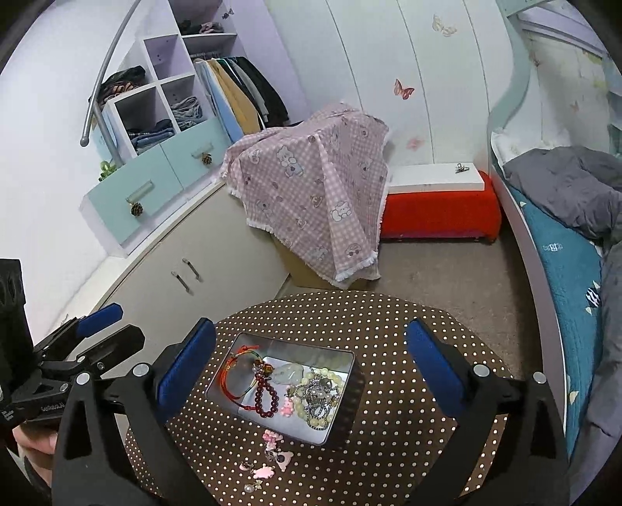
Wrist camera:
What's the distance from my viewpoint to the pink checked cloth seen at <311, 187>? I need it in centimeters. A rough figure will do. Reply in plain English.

From the lens, the pink checked cloth seen at <311, 187> is about 89 cm away.

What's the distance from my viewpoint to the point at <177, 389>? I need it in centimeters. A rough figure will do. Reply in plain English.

The depth of the point at <177, 389> is 7 cm.

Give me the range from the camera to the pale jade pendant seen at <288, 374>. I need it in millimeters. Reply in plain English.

From where the picture was taken, the pale jade pendant seen at <288, 374> is about 265 mm away.

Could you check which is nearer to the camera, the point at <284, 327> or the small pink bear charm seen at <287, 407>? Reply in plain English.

The nearer to the camera, of the point at <284, 327> and the small pink bear charm seen at <287, 407>, is the small pink bear charm seen at <287, 407>.

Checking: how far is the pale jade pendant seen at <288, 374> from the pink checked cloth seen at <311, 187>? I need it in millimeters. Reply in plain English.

The distance separating the pale jade pendant seen at <288, 374> and the pink checked cloth seen at <311, 187> is roughly 745 mm.

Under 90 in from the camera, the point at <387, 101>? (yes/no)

Yes

